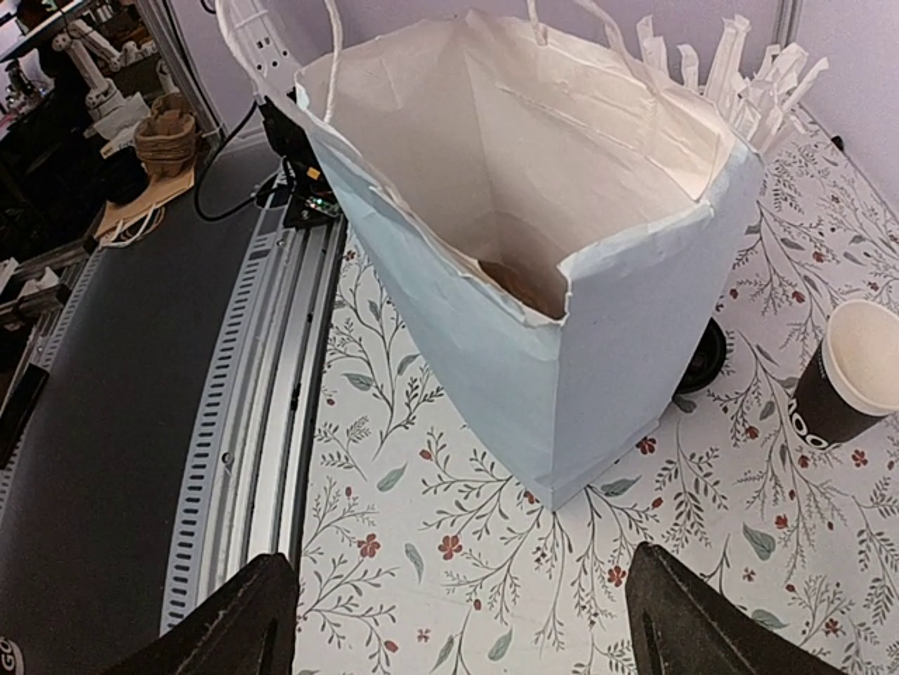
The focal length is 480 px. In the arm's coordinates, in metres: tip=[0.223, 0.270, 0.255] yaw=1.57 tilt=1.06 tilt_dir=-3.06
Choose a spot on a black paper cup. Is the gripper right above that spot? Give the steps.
Black paper cup: at (847, 390)
Spot straight below the gripper: (512, 613)
Offset right in the picture ≈ 0.232 m
Offset up in the picture ≈ 0.091 m
Picture right, in the arm's axes = (cos(yaw), sin(yaw)) = (cos(1.57), sin(1.57)) = (0.001, 1.000)
Picture up, in the arm's axes = (-sin(yaw), cos(yaw)) = (-1.000, 0.001)
Move = offset right × picture right + offset up × picture up = 0.232 × (0.001, 1.000) + 0.091 × (-1.000, 0.001) = (-0.091, 0.232) m
Goal = tip + move = (0.223, 0.270) + (-0.091, 0.232) = (0.132, 0.502) m
Length of the move = √((-0.091)² + 0.232²) = 0.249 m
Lined up (within 0.02 m)? 0.249 ≥ 0.02, so no
